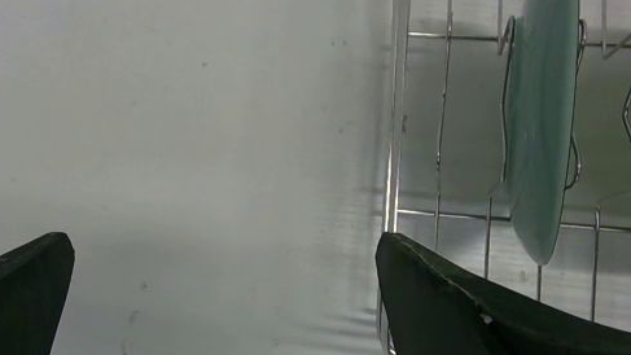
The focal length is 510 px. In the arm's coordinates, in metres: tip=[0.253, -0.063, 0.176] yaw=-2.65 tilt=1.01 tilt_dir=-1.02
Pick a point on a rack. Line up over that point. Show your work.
Rack: at (402, 210)
Going straight down, the gripper lands at: (258, 247)
Gap right in the image ≈ 0.092 m
Gap up in the image ≈ 0.023 m
Image right, in the arm's axes = (cos(yaw), sin(yaw)) = (cos(-2.65), sin(-2.65)) = (-0.882, -0.472)
Image up, in the arm's axes = (-sin(yaw), cos(yaw)) = (0.472, -0.882)
Move = gap right * image right + gap up * image up = 0.092 * (-0.882, -0.472) + 0.023 * (0.472, -0.882) = (-0.070, -0.064) m
New position = tip + move = (0.253, -0.063) + (-0.070, -0.064) = (0.183, -0.127) m
Distance to move = sqrt((-0.070)^2 + (-0.064)^2) = 0.095 m
Lined up to begin with (within 0.02 m)? 0.095 >= 0.02, so no
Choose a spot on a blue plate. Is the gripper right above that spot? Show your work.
Blue plate: at (543, 55)
Going straight down, the gripper lands at: (258, 247)
Gap right in the image ≈ 0.119 m
Gap up in the image ≈ 0.071 m
Image right, in the arm's axes = (cos(yaw), sin(yaw)) = (cos(-2.65), sin(-2.65)) = (-0.882, -0.472)
Image up, in the arm's axes = (-sin(yaw), cos(yaw)) = (0.472, -0.882)
Move = gap right * image right + gap up * image up = 0.119 * (-0.882, -0.472) + 0.071 * (0.472, -0.882) = (-0.071, -0.119) m
New position = tip + move = (0.253, -0.063) + (-0.071, -0.119) = (0.182, -0.182) m
Distance to move = sqrt((-0.071)^2 + (-0.119)^2) = 0.139 m
Lined up (within 0.02 m)? 0.139 >= 0.02, so no
